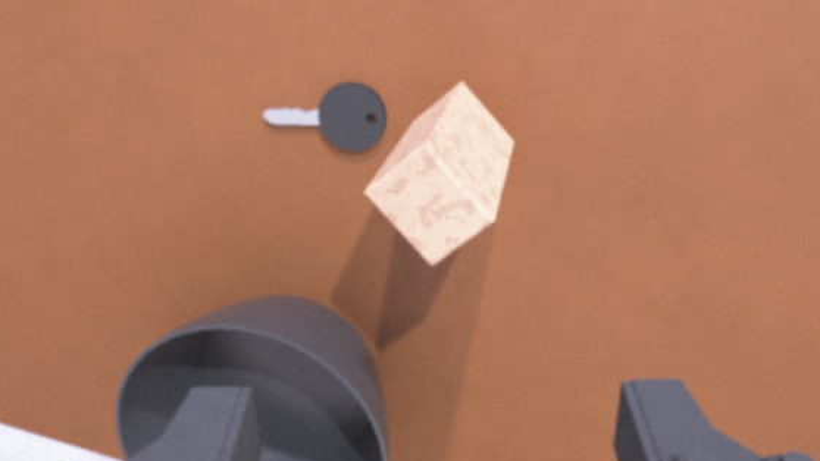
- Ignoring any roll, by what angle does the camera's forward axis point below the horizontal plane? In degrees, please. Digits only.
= 62
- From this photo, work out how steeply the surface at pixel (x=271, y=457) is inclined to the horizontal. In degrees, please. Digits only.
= 68
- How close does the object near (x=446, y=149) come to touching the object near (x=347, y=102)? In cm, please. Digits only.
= 1.0
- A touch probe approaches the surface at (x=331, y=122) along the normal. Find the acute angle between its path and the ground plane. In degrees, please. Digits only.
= 90
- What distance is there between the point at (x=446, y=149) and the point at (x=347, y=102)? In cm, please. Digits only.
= 7.5
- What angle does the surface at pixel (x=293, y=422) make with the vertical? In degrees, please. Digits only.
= 90
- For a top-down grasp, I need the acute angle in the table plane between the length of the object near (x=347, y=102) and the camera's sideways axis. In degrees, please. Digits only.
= 22
